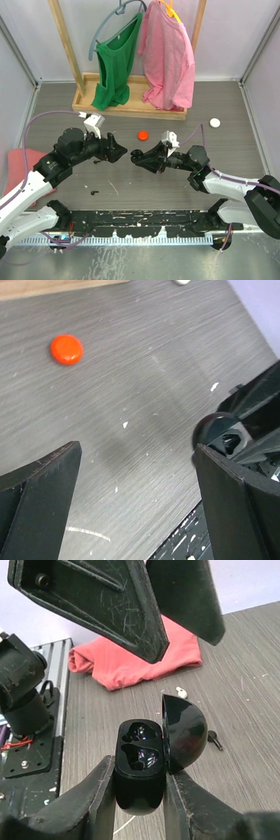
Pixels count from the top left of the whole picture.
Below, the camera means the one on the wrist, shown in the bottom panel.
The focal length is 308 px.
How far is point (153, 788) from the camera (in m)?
0.12
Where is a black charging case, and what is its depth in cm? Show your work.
Position in the image: (135, 758)
Edge pixels: (115, 794), (190, 703)
Size in pixels = √((190 - 115)² + (794 - 703)²) = 118 px
Real size ≈ 4.9 cm
Distance = focal length · real size / size in pixels = 308 · 4.9 / 118 = 12.8 cm
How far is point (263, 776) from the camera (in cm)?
35.7
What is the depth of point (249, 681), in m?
0.49
